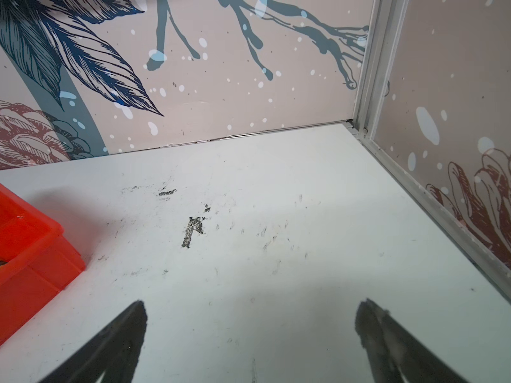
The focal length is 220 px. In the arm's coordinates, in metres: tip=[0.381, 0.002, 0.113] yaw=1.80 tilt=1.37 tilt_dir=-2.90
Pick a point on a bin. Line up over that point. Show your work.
Bin: pixel (7, 232)
Spot straight below the gripper: (259, 379)
Error right in the image ≈ -0.336 m
Error up in the image ≈ 0.152 m
Image right, in the arm's axes = (cos(yaw), sin(yaw)) = (cos(1.80), sin(1.80)) = (-0.227, 0.974)
Image up, in the arm's axes = (-sin(yaw), cos(yaw)) = (-0.974, -0.227)
Move = error right × image right + error up × image up = -0.336 × (-0.227, 0.974) + 0.152 × (-0.974, -0.227) = (-0.072, -0.362) m
New position = tip + move = (0.381, 0.002) + (-0.072, -0.362) = (0.309, -0.360) m
Length of the move = √((-0.072)² + (-0.362)²) = 0.369 m
Lined up to begin with (within 0.02 m)? 0.369 ≥ 0.02, so no
